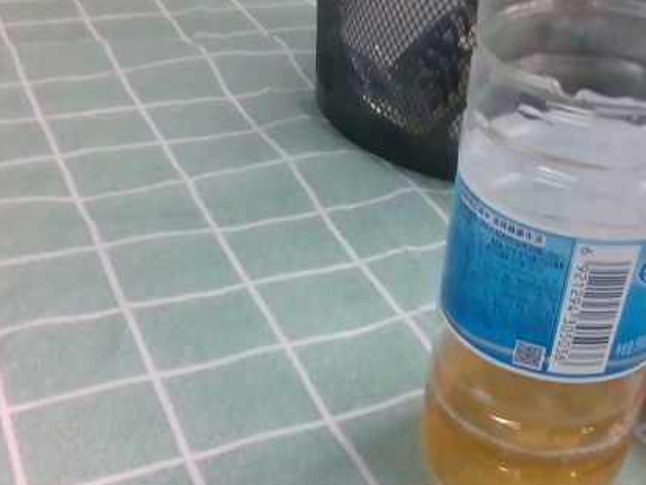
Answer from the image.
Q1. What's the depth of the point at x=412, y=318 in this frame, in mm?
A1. 351 millimetres.

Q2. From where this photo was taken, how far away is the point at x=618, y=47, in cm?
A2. 19.9 centimetres.

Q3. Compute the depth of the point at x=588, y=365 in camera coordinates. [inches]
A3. 9.2 inches.

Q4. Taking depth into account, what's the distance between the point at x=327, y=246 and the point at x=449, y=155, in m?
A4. 0.082 metres.

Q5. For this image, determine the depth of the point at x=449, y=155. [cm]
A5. 43.0 centimetres.

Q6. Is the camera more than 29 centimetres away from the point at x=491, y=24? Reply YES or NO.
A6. NO.

